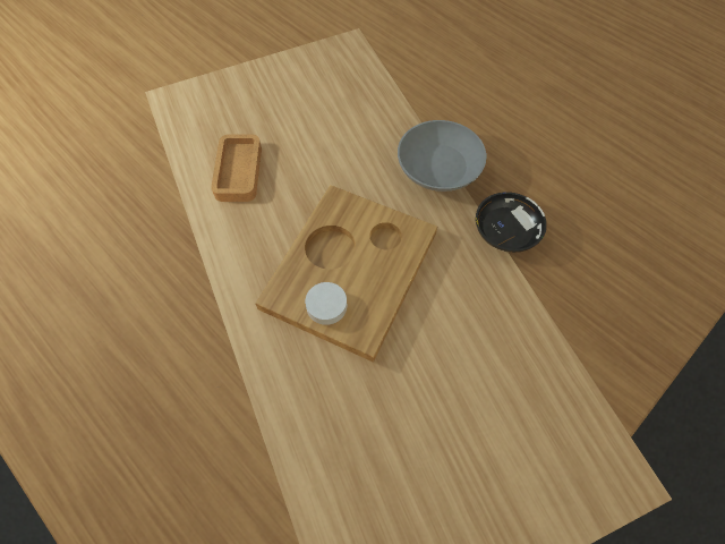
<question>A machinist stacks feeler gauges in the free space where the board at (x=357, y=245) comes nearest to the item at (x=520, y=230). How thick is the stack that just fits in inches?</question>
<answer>1.5 inches</answer>
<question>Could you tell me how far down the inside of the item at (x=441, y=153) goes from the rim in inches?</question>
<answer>0.8 inches</answer>
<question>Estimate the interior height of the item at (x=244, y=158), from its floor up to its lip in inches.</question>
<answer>0.3 inches</answer>
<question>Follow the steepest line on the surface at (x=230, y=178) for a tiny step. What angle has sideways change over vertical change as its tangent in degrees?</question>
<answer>90°</answer>
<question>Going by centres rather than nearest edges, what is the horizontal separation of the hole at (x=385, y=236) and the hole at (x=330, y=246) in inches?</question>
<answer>2.2 inches</answer>
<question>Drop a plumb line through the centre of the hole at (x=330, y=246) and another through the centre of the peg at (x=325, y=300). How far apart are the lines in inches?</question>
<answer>2.5 inches</answer>
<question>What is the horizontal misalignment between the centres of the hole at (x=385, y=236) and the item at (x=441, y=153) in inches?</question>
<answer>4.4 inches</answer>
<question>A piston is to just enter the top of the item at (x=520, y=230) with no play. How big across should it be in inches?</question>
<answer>2.6 inches</answer>
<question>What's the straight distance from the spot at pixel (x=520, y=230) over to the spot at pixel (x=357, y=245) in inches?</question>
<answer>6.5 inches</answer>
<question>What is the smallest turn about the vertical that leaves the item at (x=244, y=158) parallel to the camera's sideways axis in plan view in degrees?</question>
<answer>90°</answer>
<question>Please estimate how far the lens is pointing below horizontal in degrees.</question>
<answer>62°</answer>
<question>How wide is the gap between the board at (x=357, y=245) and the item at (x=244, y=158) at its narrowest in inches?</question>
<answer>2.7 inches</answer>
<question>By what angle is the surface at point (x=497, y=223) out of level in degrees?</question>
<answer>0°</answer>
